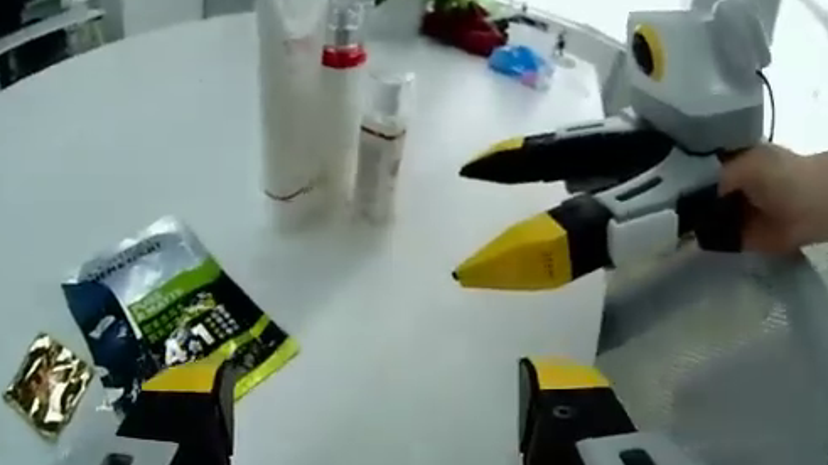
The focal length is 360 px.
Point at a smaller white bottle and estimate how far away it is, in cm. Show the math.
Pixel: (385, 117)
Endpoints: (359, 142), (401, 148)
Span in the image = sqrt((401 - 359)**2 + (148 - 142)**2) = 42 px
Actual span ~ 2.9 cm
Distance = focal length * actual span / span in the image = 360 * 2.9 / 42 = 24.9 cm
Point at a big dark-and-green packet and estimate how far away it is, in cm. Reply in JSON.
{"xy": [152, 302], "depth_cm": 20.0}
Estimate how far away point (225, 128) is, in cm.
38.8
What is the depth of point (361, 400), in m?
0.180
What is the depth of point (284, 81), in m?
0.198
